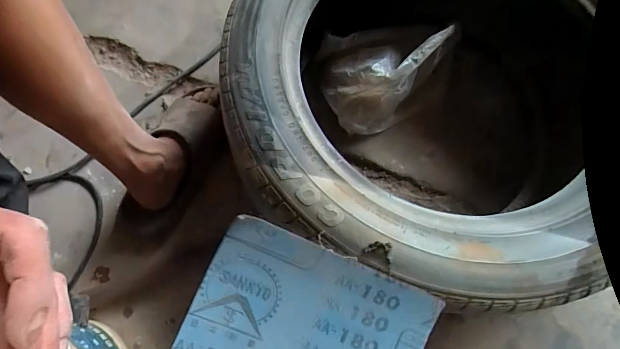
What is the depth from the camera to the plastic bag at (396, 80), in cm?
61.5
